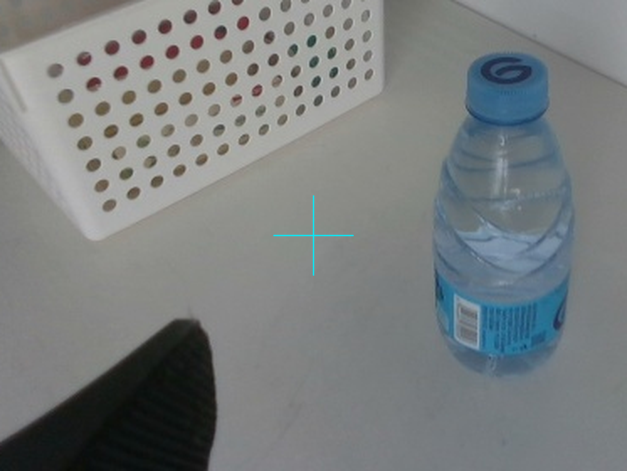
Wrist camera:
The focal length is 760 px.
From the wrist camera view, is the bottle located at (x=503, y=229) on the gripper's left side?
no
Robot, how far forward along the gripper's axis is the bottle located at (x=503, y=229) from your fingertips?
about 0.182m
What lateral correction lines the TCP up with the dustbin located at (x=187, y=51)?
0.134m to the left
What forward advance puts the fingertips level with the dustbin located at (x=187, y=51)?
about 0.334m
